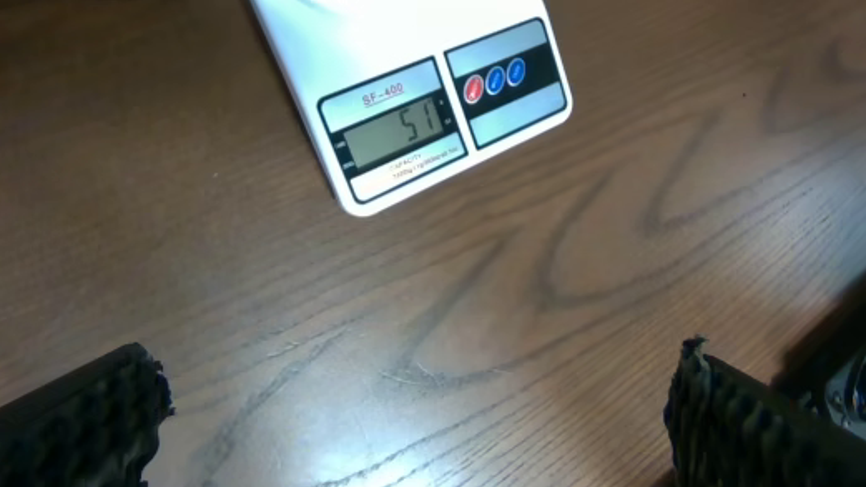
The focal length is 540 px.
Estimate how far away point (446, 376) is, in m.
0.297
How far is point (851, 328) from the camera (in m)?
0.416
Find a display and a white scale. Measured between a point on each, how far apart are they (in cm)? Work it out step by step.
Display: pixel (411, 123), depth ≈ 27.6 cm
White scale: pixel (414, 49), depth ≈ 27.5 cm
Difference in the image plane ≈ 3.8 cm
Depth difference = 27.6 - 27.5 = 0.1 cm
Total distance = √(difference in the image plane² + depth difference²) = √(3.8² + 0.1²) = 3.8 cm
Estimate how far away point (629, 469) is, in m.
0.341
